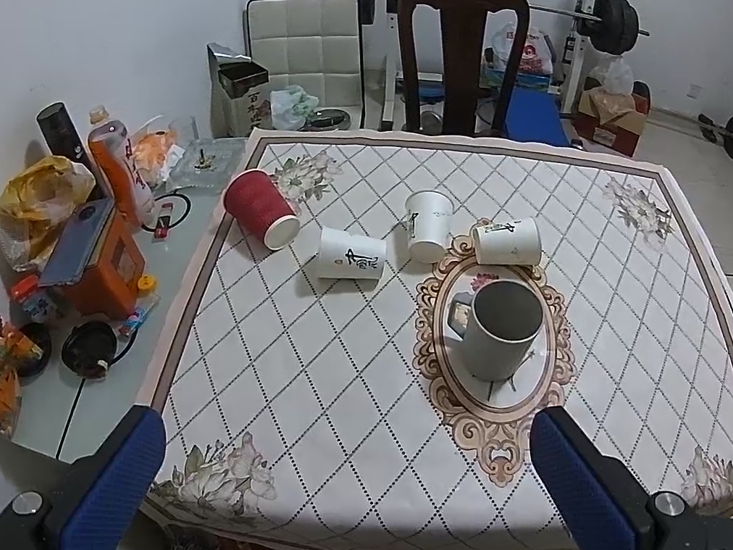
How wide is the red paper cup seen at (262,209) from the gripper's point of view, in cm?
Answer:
7.9 cm
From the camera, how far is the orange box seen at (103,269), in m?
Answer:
0.524 m
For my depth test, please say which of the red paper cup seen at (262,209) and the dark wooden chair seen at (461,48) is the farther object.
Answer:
the dark wooden chair
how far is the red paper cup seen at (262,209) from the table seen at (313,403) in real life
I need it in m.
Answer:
0.288 m
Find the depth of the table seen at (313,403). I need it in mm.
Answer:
508 mm
